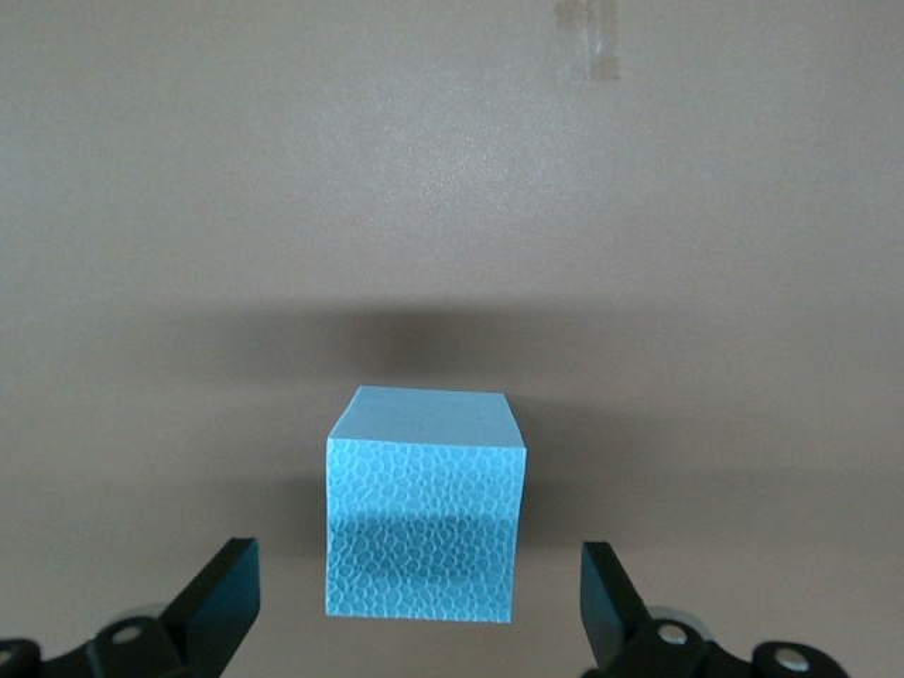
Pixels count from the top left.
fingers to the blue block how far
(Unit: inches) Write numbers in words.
one inch
